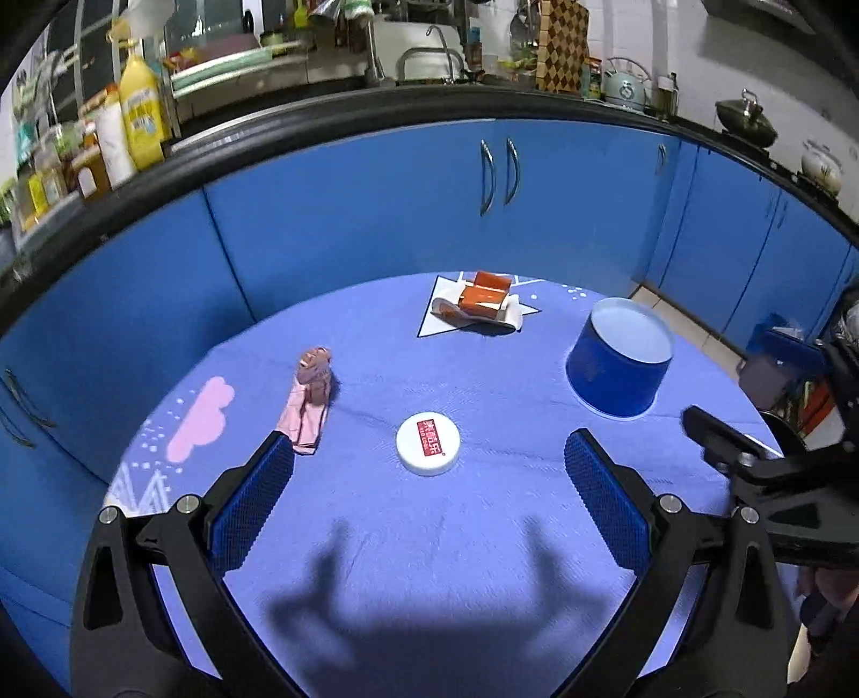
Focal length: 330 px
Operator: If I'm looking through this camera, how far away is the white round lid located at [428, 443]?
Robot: 19.0 cm
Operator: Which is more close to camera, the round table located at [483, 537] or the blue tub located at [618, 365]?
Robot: the round table
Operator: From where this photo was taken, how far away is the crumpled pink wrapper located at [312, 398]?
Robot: 22.4 cm
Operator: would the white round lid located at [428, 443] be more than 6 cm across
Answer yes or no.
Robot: no
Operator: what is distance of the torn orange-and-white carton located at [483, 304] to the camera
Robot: 25.6 cm
